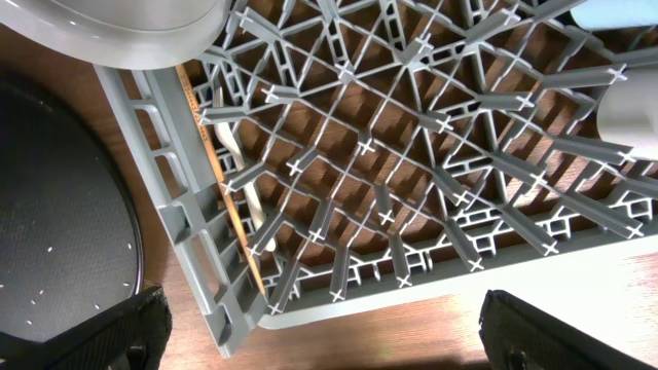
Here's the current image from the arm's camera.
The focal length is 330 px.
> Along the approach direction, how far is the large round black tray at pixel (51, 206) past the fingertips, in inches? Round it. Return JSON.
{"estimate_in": 10}
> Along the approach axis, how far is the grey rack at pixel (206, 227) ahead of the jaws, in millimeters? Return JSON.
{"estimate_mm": 178}
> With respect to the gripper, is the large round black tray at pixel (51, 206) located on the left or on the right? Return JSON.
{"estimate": "left"}
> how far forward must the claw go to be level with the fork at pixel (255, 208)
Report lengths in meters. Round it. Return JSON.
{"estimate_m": 0.21}
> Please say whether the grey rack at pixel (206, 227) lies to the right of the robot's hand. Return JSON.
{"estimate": false}
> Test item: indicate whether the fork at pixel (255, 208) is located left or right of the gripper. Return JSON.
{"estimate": "left"}
